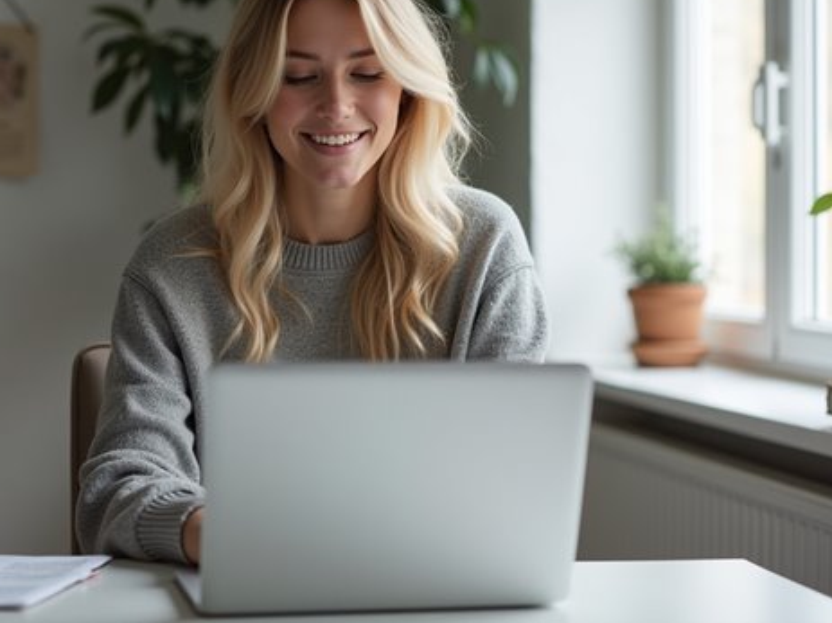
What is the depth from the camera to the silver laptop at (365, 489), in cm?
118.2
